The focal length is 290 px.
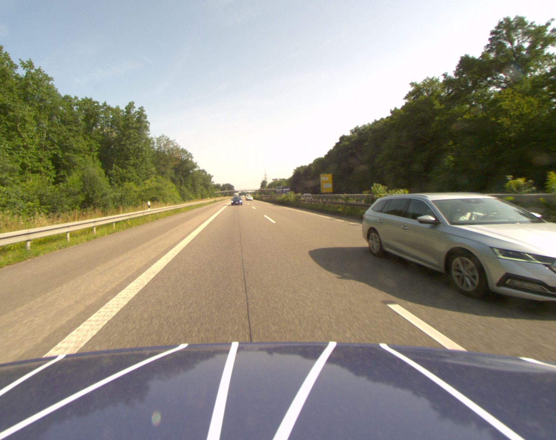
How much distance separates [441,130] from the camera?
5474cm

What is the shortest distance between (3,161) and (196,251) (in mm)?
21993

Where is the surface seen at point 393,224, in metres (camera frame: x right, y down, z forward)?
(2.59, 0.08, 7.28)

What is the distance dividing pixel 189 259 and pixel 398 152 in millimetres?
61387

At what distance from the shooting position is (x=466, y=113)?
2046 inches

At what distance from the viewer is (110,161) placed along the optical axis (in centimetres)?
6918

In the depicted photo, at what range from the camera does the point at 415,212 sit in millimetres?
8278

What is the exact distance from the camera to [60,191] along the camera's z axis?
2455cm

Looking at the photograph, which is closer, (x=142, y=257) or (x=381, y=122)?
(x=142, y=257)

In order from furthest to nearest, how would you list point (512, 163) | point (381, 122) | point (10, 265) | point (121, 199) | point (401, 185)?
1. point (381, 122)
2. point (401, 185)
3. point (512, 163)
4. point (121, 199)
5. point (10, 265)

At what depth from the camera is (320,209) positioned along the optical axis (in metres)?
24.2

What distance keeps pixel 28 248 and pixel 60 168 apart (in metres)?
62.0

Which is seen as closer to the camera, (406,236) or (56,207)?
(406,236)

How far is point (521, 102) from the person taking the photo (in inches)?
1587

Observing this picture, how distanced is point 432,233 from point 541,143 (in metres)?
53.7

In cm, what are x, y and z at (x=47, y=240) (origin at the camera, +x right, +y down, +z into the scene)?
(-811, 76, 906)

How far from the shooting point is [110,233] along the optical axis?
482 inches

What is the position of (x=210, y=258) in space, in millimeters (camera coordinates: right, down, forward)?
(-1879, 1025, 7668)

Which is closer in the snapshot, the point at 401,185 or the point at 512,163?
the point at 512,163

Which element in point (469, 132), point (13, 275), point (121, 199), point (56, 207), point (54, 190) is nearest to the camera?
point (13, 275)

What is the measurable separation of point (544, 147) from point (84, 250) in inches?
2005

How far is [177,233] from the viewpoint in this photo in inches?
502

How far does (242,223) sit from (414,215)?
1023 cm
